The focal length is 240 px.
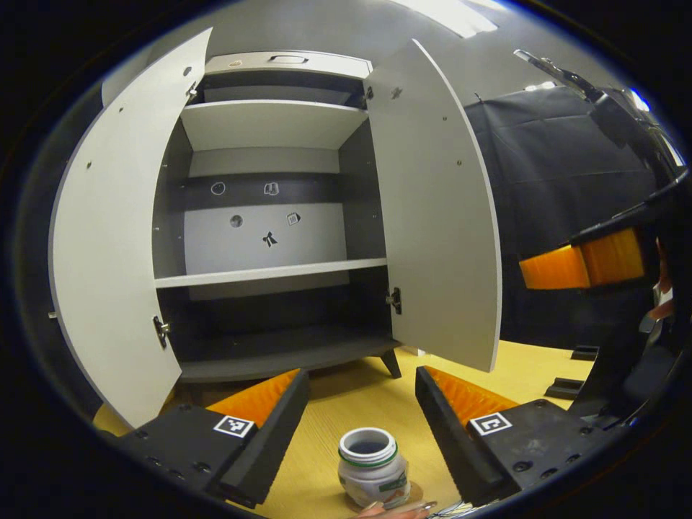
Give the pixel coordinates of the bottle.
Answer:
[372,468]

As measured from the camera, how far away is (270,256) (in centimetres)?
66.8

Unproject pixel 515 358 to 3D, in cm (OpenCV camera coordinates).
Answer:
(45.3, 30.6, 44.5)

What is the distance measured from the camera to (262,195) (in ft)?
2.16

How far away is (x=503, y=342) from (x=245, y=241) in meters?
0.87

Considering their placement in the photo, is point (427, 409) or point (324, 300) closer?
point (427, 409)

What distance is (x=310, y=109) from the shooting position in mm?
480

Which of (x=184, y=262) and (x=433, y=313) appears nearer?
(x=433, y=313)

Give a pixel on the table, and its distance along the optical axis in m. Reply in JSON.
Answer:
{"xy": [361, 404], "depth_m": 0.400}

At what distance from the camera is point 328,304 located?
0.70 m

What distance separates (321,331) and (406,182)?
476 mm

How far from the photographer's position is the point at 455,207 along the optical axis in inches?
12.22

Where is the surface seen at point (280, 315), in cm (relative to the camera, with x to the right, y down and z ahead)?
(-19.7, 18.6, 64.6)

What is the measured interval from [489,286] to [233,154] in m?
0.79

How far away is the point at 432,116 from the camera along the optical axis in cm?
30.9

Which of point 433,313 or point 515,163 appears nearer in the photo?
point 433,313

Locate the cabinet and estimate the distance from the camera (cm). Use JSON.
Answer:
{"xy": [267, 238], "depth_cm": 66.5}

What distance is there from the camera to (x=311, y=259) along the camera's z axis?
71.9cm

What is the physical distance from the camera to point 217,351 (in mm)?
455

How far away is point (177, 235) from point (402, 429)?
71.8 cm
